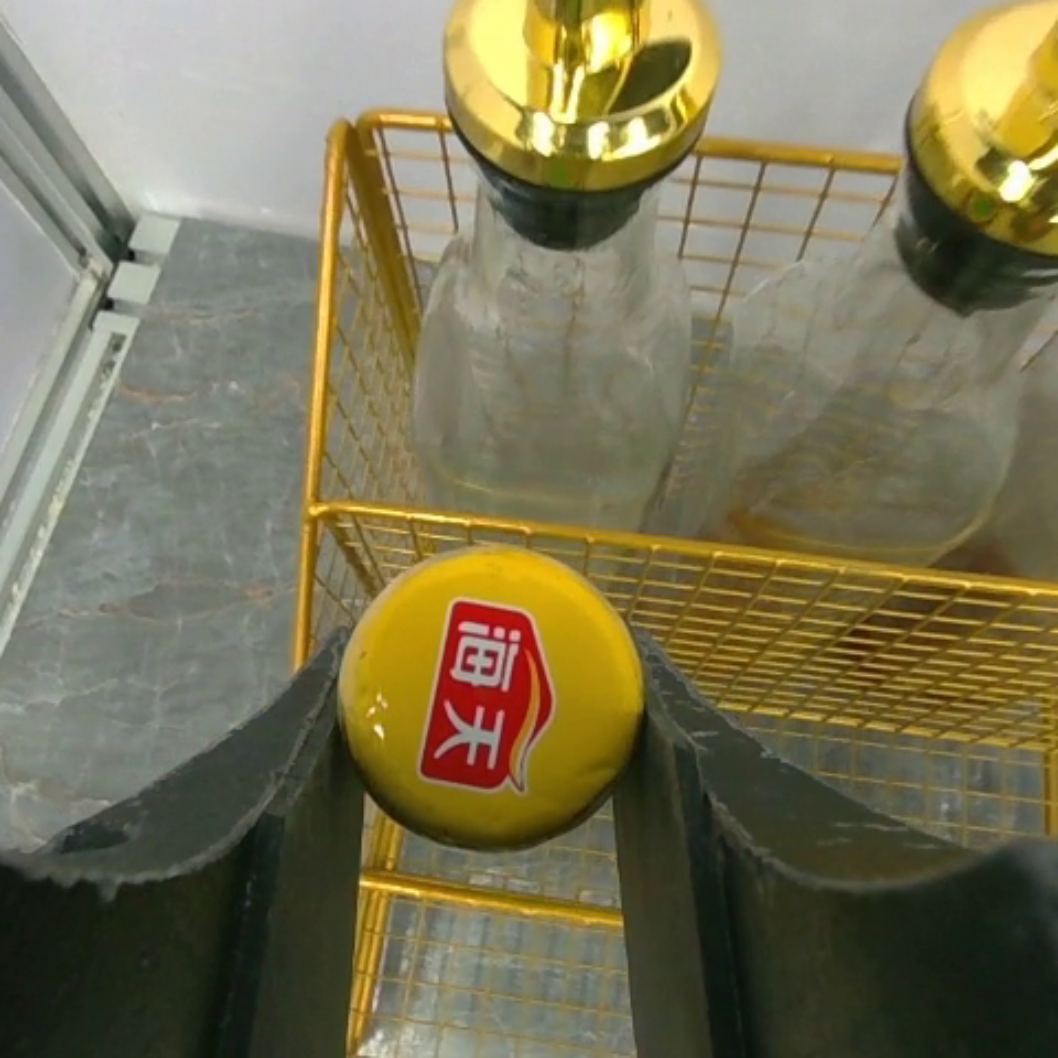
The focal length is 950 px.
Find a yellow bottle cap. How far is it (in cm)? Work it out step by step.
Location: (490, 673)
Opposite edges: (340, 697), (642, 697)
Apparent span = 642 - 340 = 302 px
Real span ≈ 3.4 cm
Depth = focal length × real span / apparent span = 950 × 3.4 / 302 = 10.7 cm
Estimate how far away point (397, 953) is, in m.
0.361
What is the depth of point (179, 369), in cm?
44.5
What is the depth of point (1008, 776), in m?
0.368
